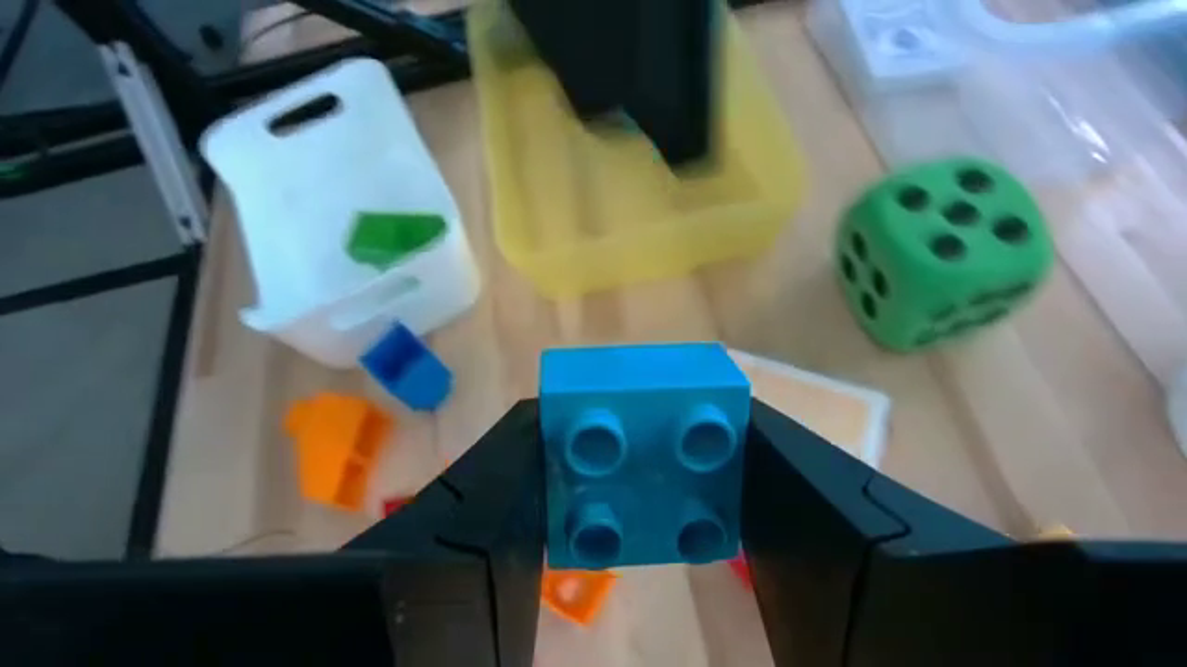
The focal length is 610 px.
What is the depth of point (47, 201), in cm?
186.8
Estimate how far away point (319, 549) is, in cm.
35.6
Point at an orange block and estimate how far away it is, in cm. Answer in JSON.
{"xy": [336, 425], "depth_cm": 35.7}
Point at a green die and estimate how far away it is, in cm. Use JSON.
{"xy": [946, 249], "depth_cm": 30.1}
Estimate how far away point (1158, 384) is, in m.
0.325
